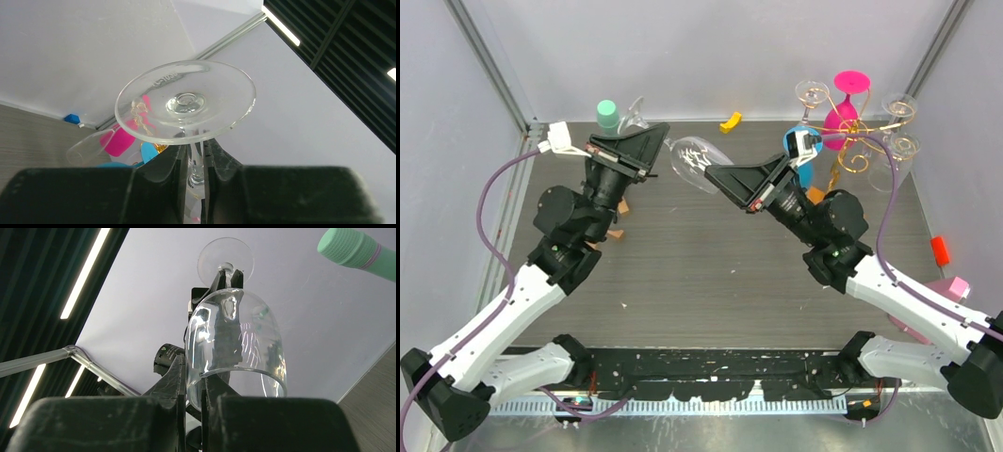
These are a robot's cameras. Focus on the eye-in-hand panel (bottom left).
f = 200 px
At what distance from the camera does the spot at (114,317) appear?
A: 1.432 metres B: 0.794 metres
B
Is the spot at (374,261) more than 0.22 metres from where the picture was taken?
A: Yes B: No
A
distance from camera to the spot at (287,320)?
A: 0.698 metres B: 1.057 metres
A
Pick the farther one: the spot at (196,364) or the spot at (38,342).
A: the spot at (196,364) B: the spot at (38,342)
B
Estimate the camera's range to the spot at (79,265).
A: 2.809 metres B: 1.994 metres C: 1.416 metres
B
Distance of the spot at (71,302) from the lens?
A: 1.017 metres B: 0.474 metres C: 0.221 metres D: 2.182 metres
D
